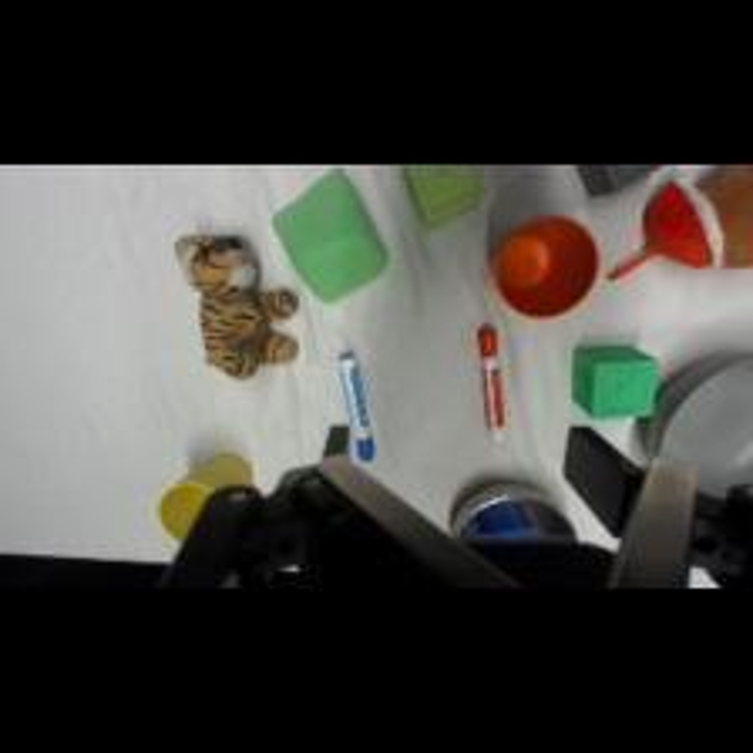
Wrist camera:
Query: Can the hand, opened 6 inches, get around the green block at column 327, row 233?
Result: Yes.
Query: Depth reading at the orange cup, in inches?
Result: 15.4
